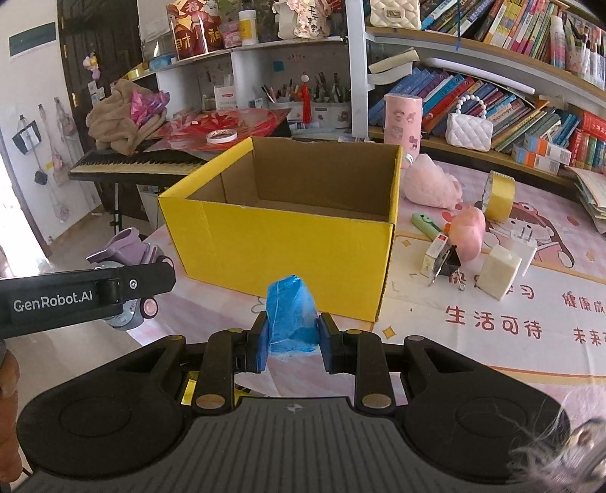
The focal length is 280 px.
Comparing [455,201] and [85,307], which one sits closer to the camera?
[85,307]

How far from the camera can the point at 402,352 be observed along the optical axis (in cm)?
8.6

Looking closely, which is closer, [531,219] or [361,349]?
[361,349]

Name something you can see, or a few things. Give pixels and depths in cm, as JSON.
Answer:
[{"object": "pink plush", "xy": [430, 184], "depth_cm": 41.6}, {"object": "binder clip", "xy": [447, 264], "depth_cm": 29.2}, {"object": "pink toy", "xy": [468, 231], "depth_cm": 30.8}, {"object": "cream block", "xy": [500, 271], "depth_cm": 26.3}, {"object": "yellow tape roll", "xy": [500, 195], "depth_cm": 34.8}, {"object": "blue plastic-wrapped packet", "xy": [291, 317], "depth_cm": 13.3}]

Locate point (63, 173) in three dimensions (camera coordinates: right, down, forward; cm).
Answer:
(-194.3, -66.4, 174.3)

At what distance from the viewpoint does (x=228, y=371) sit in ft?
0.228

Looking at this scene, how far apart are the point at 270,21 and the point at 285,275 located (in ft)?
2.837

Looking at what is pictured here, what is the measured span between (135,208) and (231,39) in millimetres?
1583

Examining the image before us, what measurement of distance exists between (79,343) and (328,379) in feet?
5.007

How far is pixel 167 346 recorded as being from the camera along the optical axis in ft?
0.265

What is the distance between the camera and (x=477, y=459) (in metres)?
0.033

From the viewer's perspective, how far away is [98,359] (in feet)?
3.513

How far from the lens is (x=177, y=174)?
0.646 metres

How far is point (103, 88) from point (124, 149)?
115.4 cm

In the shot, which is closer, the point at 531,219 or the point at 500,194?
the point at 500,194

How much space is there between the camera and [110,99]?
900 millimetres

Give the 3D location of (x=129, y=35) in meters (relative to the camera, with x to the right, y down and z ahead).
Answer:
(-0.933, -1.244, 1.055)

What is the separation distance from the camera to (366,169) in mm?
399
